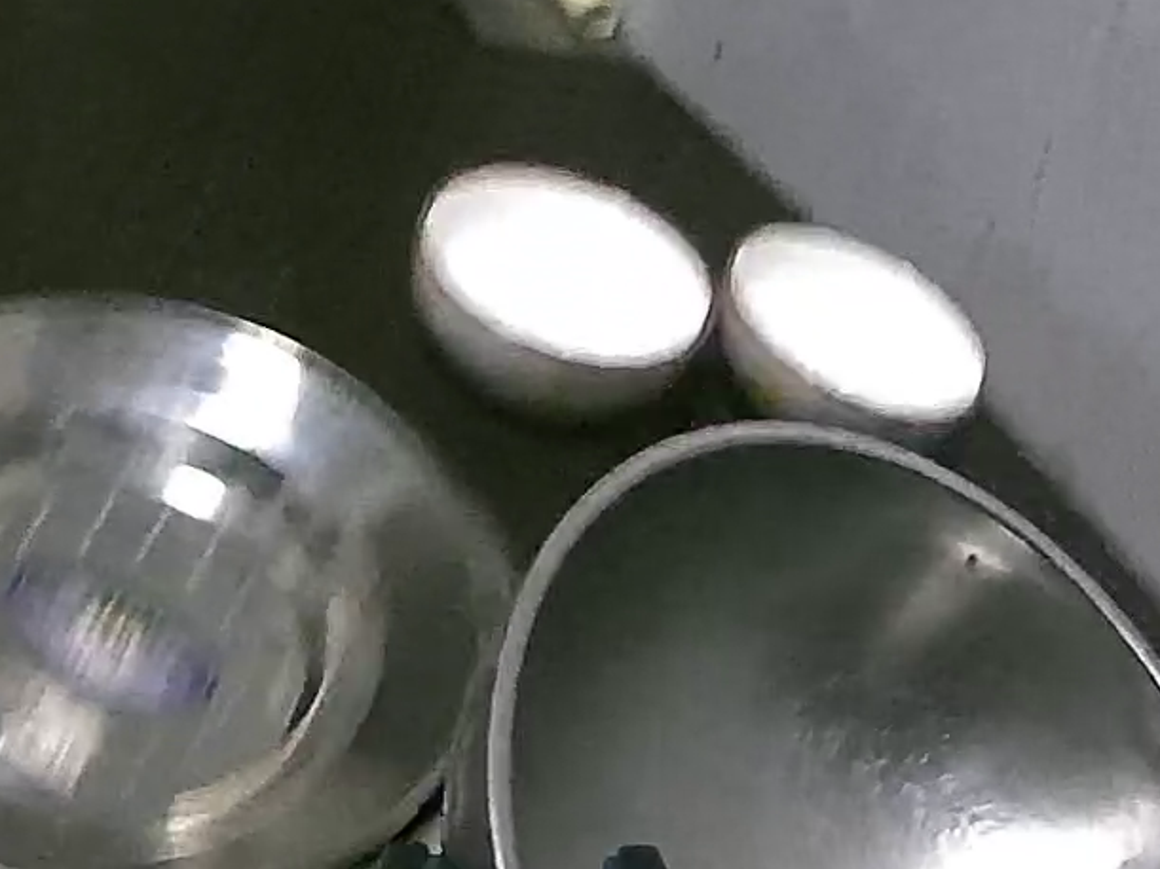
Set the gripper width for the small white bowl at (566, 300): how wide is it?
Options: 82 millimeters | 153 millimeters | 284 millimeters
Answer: 82 millimeters
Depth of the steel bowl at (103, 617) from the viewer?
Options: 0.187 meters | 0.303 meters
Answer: 0.303 meters
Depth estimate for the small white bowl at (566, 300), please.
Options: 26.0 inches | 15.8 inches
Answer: 15.8 inches
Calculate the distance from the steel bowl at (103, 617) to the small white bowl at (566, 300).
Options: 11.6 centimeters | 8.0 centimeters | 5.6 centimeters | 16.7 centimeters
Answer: 16.7 centimeters
